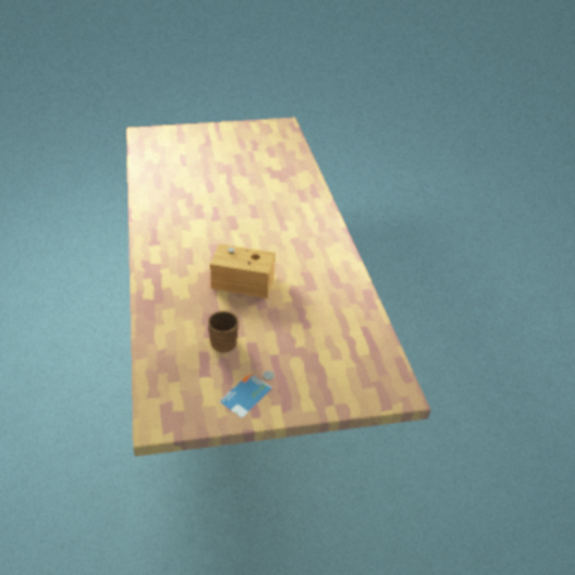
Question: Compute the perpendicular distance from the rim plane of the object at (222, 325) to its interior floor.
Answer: 0.057 m

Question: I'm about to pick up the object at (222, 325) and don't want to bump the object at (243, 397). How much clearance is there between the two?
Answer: 0.066 m

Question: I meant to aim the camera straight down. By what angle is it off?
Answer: 48 deg

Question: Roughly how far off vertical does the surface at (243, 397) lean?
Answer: 90 deg

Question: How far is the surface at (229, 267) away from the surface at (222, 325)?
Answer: 0.130 m

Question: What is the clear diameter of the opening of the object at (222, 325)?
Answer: 0.052 m

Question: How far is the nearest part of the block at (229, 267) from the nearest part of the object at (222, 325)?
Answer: 0.113 m

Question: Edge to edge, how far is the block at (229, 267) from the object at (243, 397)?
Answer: 0.206 m

